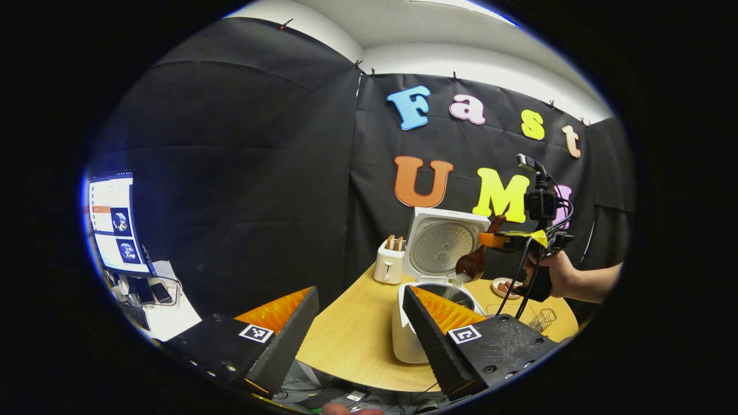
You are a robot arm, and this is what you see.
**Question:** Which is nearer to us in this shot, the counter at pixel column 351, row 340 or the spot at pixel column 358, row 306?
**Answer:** counter at pixel column 351, row 340

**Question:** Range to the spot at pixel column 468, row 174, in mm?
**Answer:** 852

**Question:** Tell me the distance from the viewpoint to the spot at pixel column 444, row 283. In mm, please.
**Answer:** 488

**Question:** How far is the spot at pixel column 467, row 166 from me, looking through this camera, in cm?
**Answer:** 84.8

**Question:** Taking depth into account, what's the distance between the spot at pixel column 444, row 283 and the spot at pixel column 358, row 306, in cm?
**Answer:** 29.0

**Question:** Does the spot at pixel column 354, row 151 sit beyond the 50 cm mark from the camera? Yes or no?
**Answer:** Yes.

